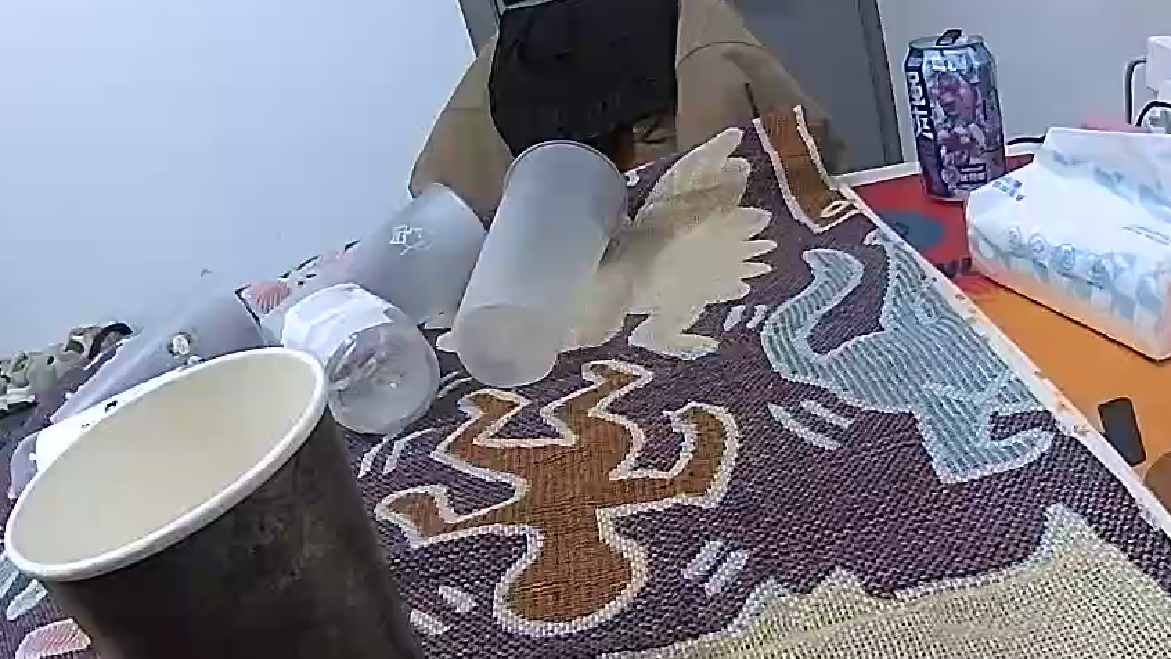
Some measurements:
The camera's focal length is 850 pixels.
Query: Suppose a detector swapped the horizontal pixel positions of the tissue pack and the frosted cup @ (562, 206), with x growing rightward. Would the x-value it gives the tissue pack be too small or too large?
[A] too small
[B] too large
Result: A
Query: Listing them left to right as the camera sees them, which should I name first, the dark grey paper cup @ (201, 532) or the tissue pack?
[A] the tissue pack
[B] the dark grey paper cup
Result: B
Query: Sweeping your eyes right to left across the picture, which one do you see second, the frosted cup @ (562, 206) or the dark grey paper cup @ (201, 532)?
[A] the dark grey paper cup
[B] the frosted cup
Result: A
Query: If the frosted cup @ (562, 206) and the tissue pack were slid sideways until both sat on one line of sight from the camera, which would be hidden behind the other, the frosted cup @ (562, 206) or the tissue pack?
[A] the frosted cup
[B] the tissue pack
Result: A
